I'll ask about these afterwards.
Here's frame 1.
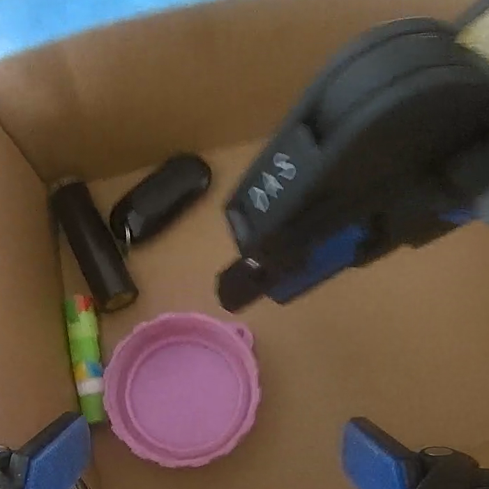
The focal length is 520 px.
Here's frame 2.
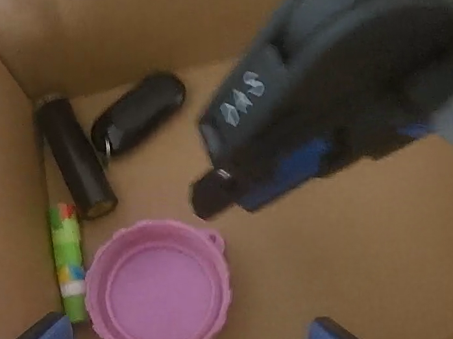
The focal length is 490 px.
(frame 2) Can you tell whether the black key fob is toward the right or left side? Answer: left
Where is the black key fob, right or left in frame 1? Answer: left
